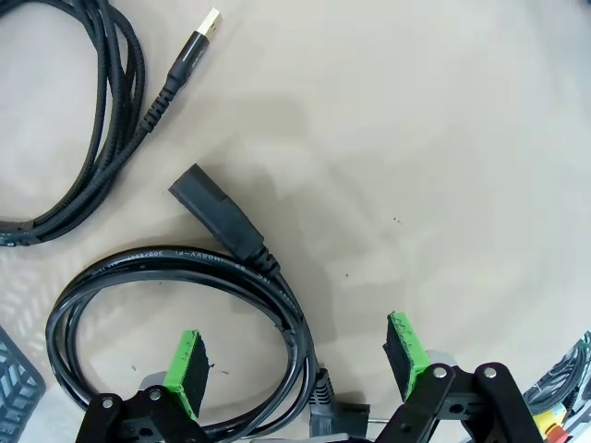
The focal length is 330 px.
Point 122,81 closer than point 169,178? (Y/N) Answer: Y
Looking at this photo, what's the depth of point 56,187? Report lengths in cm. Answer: about 13.9 cm
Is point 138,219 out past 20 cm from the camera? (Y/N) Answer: N
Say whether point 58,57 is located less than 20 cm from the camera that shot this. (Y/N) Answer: Y
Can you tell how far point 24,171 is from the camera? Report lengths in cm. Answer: about 13.5 cm
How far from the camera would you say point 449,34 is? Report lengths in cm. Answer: about 13.5 cm
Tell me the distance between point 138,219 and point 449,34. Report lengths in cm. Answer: about 17.8 cm
